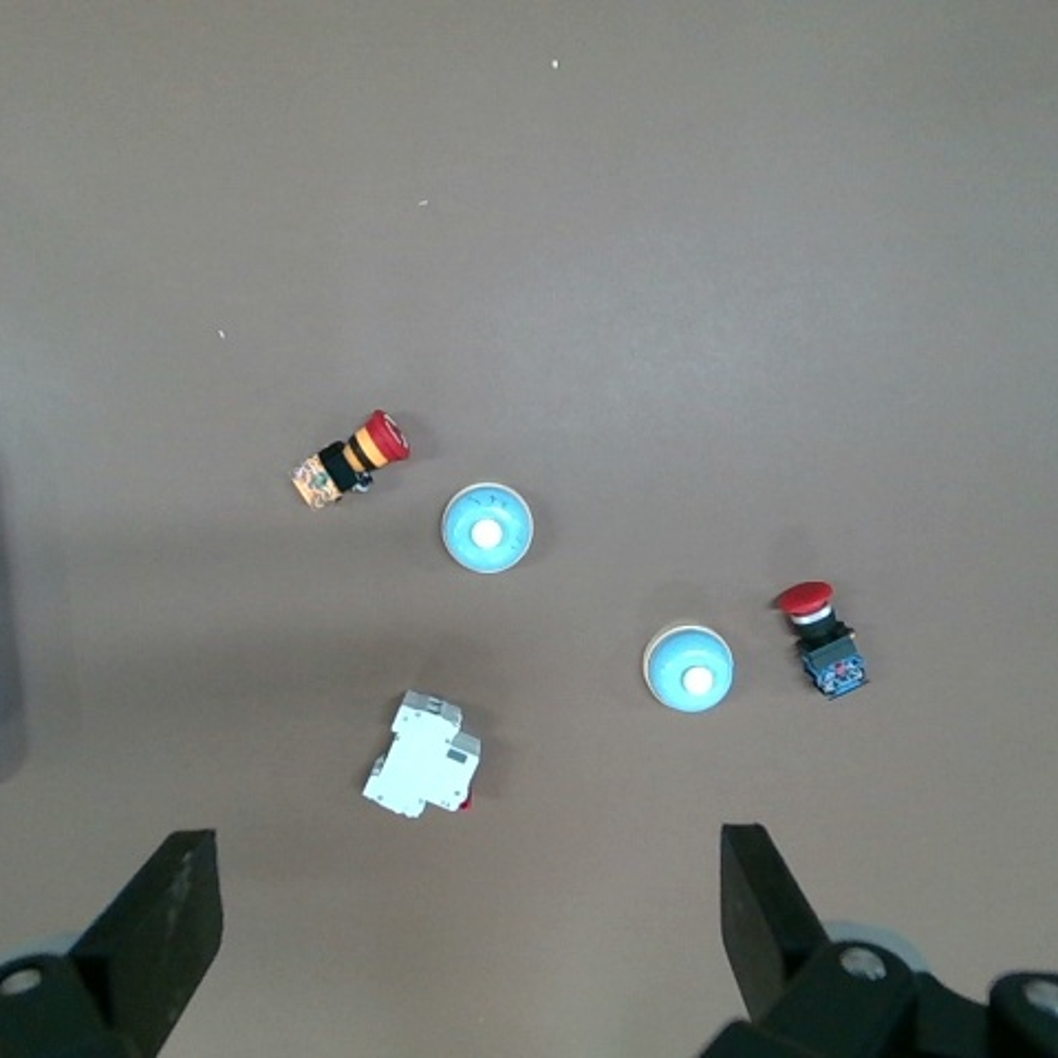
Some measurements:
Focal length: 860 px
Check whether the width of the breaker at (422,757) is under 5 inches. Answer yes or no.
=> Yes
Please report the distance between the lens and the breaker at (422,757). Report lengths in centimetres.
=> 59.5 centimetres
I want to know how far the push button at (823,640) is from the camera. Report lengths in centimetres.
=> 60.5 centimetres
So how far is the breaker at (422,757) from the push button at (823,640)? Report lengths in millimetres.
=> 295 millimetres
